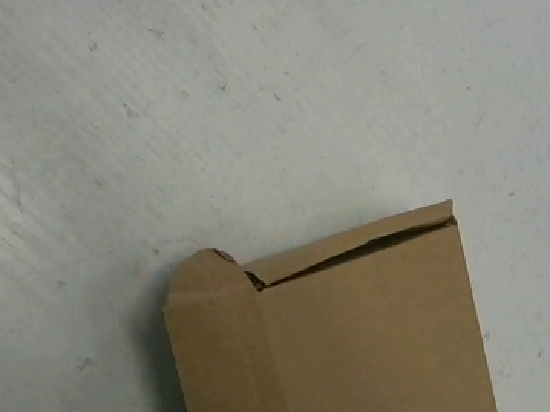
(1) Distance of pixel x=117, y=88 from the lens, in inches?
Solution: 6.4
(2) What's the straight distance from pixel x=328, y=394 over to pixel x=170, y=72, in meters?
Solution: 0.097
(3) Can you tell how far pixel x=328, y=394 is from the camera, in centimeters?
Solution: 15.2
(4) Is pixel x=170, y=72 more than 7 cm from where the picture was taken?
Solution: yes
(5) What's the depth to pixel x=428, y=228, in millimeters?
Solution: 180
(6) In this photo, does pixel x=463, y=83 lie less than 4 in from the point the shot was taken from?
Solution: no
